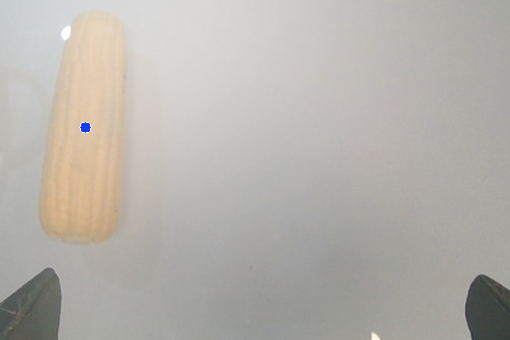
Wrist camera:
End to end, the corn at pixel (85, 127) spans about 157 millimetres.
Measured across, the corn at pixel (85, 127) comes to 48 millimetres.
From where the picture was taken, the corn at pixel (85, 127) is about 306 millimetres away.
